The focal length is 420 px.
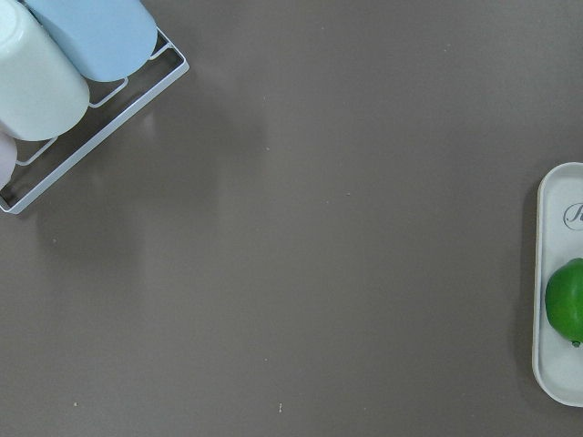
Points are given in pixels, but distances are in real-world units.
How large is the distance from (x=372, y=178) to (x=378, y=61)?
120 mm

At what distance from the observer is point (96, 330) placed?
391 millimetres

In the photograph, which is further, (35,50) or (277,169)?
(277,169)

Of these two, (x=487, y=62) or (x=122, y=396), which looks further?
(x=487, y=62)

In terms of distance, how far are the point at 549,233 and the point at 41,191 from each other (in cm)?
48.3

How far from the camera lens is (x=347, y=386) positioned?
38.3cm

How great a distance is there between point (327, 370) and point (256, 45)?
321 mm

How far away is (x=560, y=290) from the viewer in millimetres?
360

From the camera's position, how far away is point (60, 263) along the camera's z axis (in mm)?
399

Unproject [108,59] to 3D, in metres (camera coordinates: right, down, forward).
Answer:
(-0.138, -0.122, 0.318)

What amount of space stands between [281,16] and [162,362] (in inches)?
14.00

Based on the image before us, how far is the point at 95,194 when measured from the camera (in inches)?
16.05

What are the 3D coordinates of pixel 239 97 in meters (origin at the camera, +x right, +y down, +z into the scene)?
(-0.052, -0.122, 0.418)

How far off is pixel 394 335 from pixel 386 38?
29.1cm

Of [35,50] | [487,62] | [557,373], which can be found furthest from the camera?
[487,62]

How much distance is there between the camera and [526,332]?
0.388 metres

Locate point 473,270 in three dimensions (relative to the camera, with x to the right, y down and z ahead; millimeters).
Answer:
(169, 47, 396)

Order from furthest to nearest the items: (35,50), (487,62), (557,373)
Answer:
(487,62) → (557,373) → (35,50)

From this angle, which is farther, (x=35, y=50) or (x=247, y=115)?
(x=247, y=115)

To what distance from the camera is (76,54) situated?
12.10 inches

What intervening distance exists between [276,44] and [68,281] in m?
0.306

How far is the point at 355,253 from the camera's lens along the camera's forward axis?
0.398m

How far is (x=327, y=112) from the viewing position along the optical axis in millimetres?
416
